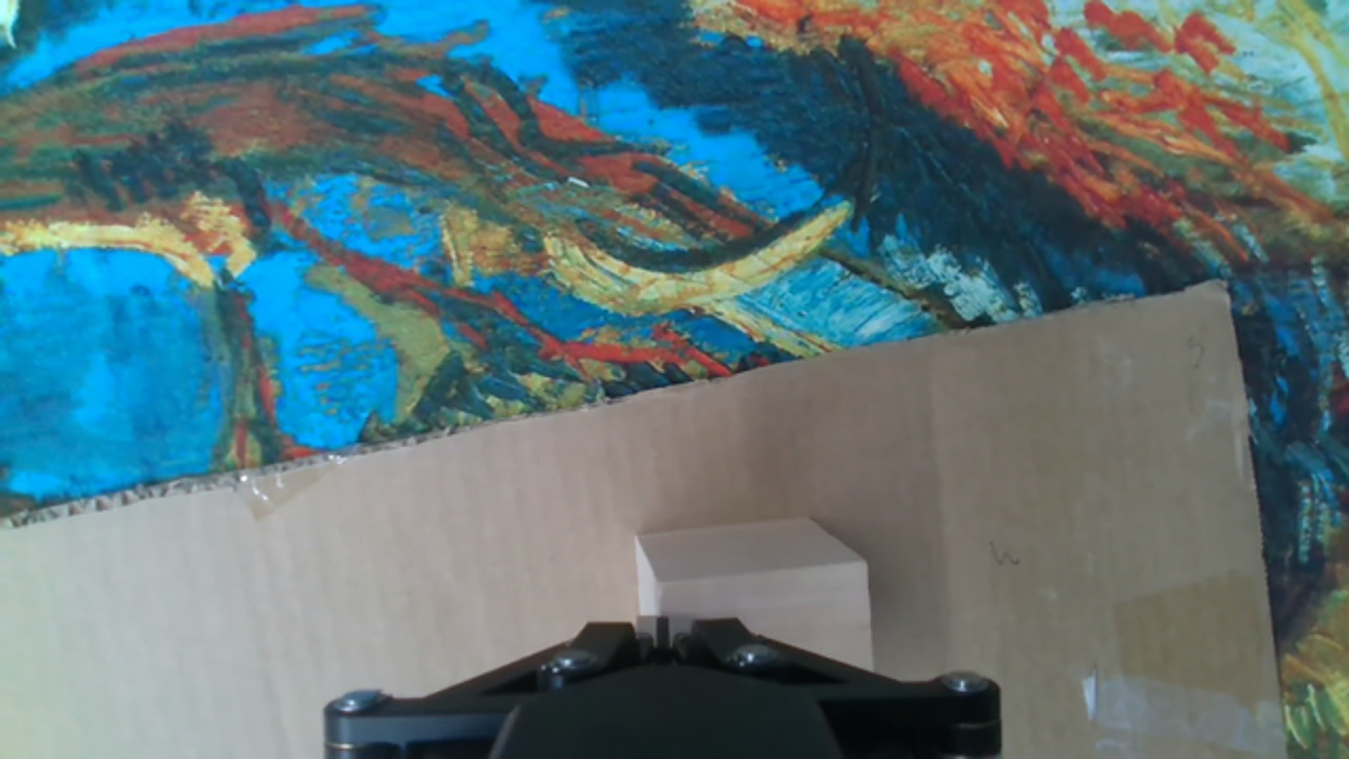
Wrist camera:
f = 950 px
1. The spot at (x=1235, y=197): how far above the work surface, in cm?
0.0 cm
